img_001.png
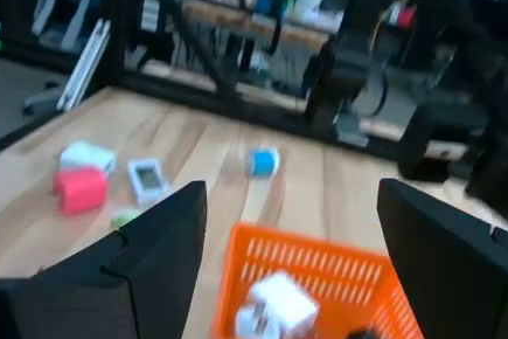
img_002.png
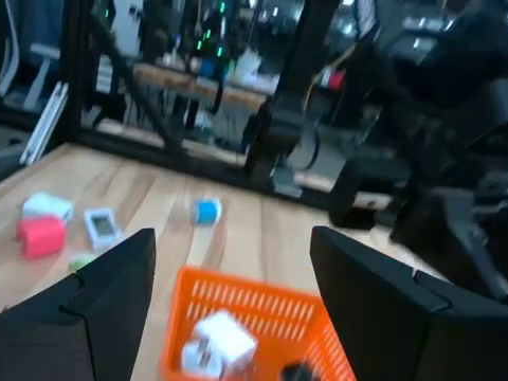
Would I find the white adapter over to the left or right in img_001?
left
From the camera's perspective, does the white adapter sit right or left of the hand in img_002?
left
